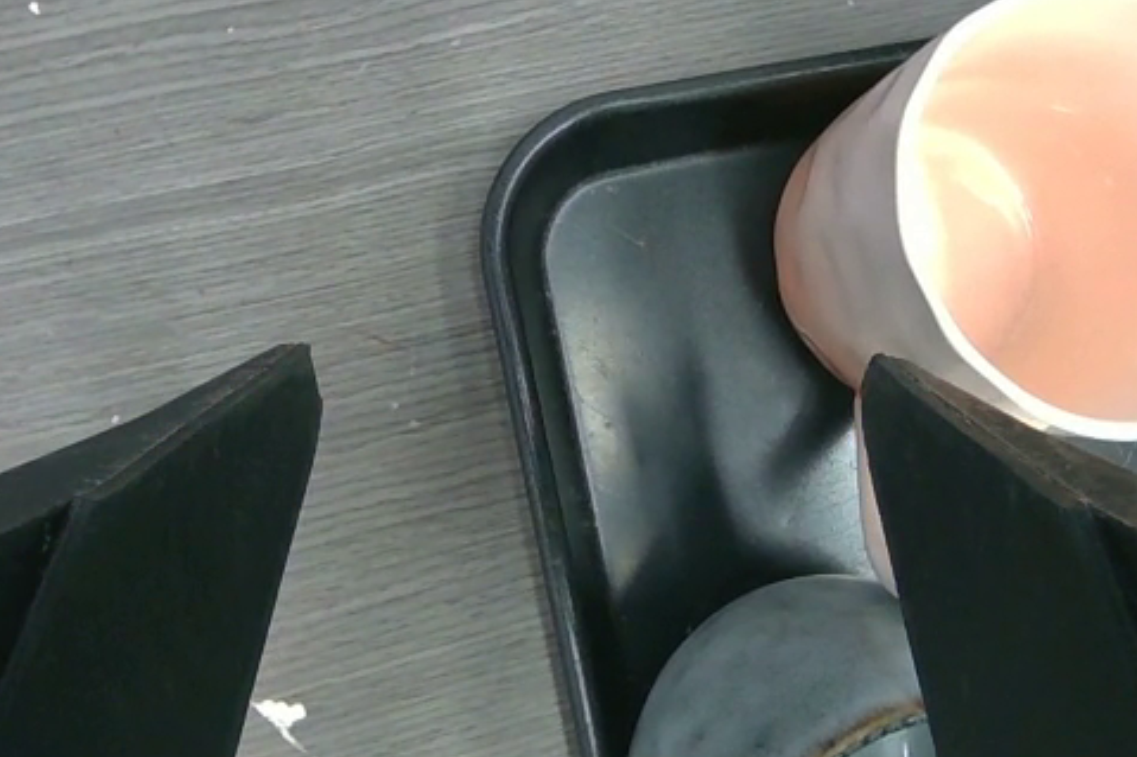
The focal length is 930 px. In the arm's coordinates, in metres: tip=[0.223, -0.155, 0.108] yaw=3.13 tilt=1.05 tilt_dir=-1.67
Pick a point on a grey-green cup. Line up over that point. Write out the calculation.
Grey-green cup: at (756, 736)
Spot straight below the gripper: (546, 385)
Offset right in the picture ≈ 0.033 m
Offset up in the picture ≈ -0.063 m
Picture right, in the arm's axes = (cos(yaw), sin(yaw)) = (cos(3.13), sin(3.13)) = (-1.000, 0.012)
Picture up, in the arm's axes = (-sin(yaw), cos(yaw)) = (-0.012, -1.000)
Move = offset right · picture right + offset up · picture up = 0.033 · (-1.000, 0.012) + (-0.063) · (-0.012, -1.000) = (-0.032, 0.063) m
Target = tip + move = (0.223, -0.155) + (-0.032, 0.063) = (0.191, -0.092) m
Distance to move = √((-0.032)² + 0.063²) = 0.071 m
Already lined up (within 0.02 m)? 0.071 ≥ 0.02, so no
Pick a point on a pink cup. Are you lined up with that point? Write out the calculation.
Pink cup: at (1100, 202)
Spot straight below the gripper: (546, 385)
Offset right in the picture ≈ 0.130 m
Offset up in the picture ≈ 0.045 m
Picture right, in the arm's axes = (cos(yaw), sin(yaw)) = (cos(3.13), sin(3.13)) = (-1.000, 0.012)
Picture up, in the arm's axes = (-sin(yaw), cos(yaw)) = (-0.012, -1.000)
Move = offset right · picture right + offset up · picture up = 0.130 · (-1.000, 0.012) + 0.045 · (-0.012, -1.000) = (-0.131, -0.043) m
Target = tip + move = (0.223, -0.155) + (-0.131, -0.043) = (0.092, -0.198) m
Distance to move = √((-0.131)² + (-0.043)²) = 0.138 m
Lined up (within 0.02 m)? 0.138 ≥ 0.02, so no
